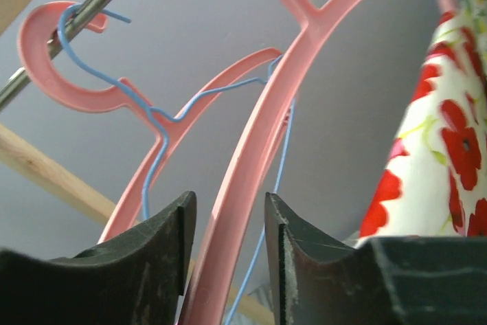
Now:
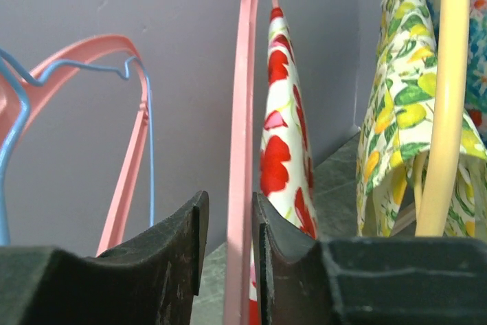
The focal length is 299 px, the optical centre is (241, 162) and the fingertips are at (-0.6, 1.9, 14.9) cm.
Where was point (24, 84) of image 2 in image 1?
[168, 124]
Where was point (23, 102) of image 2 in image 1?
[165, 138]
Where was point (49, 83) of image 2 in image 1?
[189, 116]
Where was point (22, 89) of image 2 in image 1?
[164, 130]
